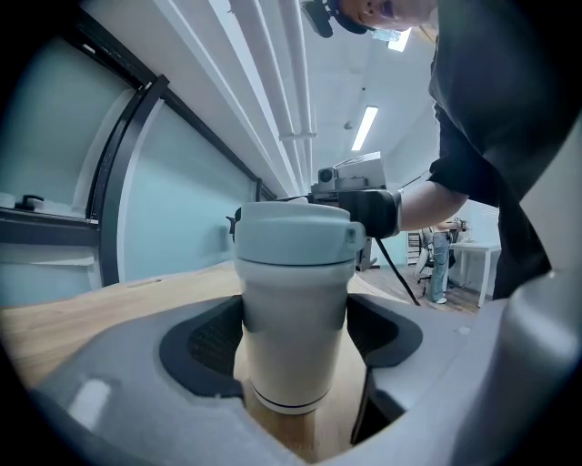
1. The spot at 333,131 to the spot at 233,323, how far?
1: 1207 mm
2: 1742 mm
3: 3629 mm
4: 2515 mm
3
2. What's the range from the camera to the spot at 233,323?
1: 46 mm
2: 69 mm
2
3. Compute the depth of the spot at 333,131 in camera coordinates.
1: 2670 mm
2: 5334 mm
1
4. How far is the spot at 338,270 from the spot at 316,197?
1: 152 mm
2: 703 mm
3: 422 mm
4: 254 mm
1
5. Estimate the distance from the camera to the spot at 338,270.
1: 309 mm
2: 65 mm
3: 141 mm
2
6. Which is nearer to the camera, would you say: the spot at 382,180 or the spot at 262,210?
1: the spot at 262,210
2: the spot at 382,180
1
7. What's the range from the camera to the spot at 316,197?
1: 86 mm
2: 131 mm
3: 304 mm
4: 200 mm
4
